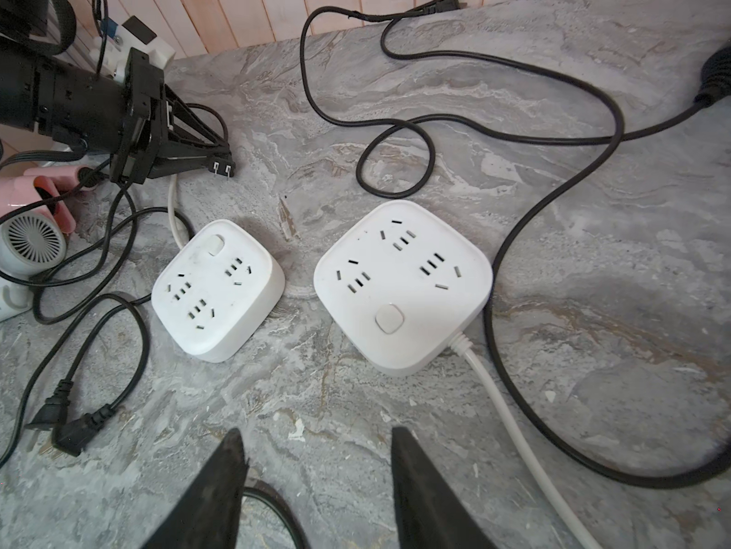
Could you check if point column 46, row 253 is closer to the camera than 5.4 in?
Nope.
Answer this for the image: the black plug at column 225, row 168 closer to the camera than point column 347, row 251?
Nope.
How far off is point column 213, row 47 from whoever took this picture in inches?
20
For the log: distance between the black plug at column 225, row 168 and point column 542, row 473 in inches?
14
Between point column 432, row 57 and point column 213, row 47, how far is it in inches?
16
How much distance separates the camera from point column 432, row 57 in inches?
14
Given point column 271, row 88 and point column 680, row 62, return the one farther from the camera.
point column 271, row 88
